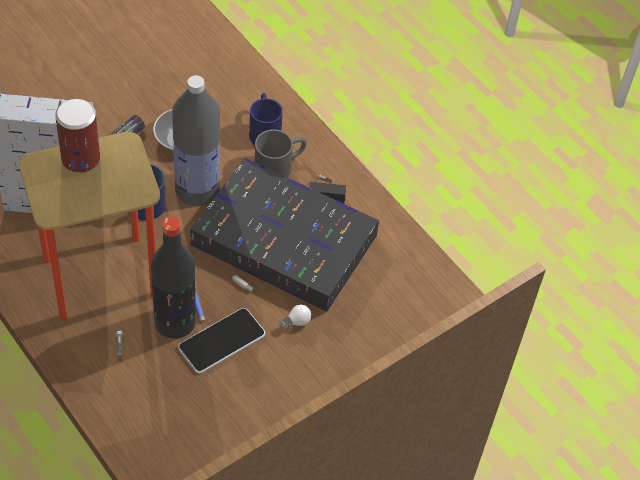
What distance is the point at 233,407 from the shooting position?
2440 mm

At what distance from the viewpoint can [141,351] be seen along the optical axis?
249.5 cm

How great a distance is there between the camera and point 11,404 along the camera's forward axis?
3.140 meters

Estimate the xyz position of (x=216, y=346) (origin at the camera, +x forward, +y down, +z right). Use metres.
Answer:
(2.502, 0.194, -0.188)

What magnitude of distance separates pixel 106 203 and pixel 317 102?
59.12 inches

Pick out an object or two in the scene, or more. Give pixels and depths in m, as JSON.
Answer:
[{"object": "mug", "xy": [264, 117], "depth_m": 2.812}]

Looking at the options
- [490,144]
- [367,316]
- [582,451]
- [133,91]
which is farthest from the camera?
[490,144]

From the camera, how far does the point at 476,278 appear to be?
343.0 centimetres

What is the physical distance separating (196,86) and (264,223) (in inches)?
12.19

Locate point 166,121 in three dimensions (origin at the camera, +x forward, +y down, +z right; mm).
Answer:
(2796, -241, -312)

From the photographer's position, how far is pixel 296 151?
2762 millimetres

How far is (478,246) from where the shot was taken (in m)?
3.489

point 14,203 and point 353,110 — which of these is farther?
point 353,110

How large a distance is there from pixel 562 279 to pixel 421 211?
398 mm

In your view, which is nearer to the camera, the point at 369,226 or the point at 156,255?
the point at 156,255

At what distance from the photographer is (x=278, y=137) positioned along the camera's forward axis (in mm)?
2737

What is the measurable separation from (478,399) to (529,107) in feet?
4.280

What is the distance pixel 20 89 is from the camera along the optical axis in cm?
284.5
